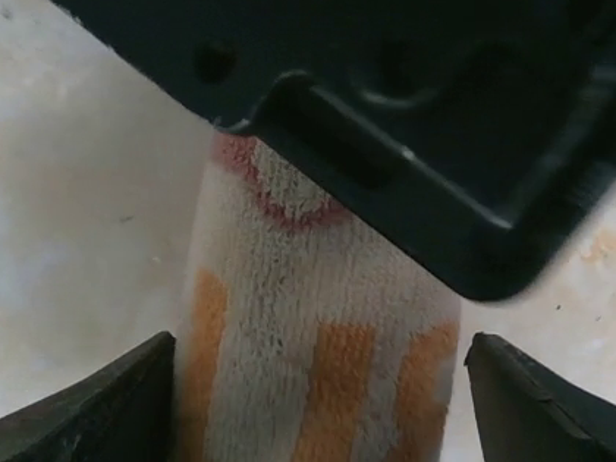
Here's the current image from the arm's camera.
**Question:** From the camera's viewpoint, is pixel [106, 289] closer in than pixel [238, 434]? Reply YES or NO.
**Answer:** NO

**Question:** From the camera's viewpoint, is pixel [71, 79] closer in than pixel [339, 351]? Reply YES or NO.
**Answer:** NO

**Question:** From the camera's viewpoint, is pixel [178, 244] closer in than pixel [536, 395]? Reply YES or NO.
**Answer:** NO

